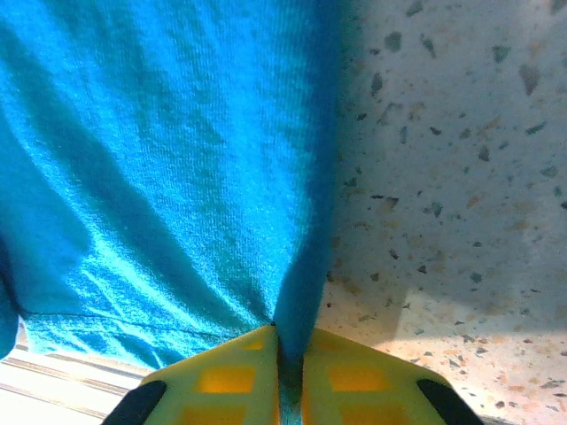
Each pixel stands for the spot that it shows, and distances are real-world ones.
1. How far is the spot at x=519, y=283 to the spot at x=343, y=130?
About 4.6 cm.
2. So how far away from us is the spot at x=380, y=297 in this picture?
Somewhere near 7.9 cm.
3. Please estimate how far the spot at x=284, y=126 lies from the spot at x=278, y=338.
Around 5.2 cm.
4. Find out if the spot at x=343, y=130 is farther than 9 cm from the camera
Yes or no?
No.
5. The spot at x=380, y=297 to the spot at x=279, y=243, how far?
Approximately 2.7 cm.
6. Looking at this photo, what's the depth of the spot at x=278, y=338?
Depth: 8.6 cm.
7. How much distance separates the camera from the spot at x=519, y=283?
It's 6.7 cm away.
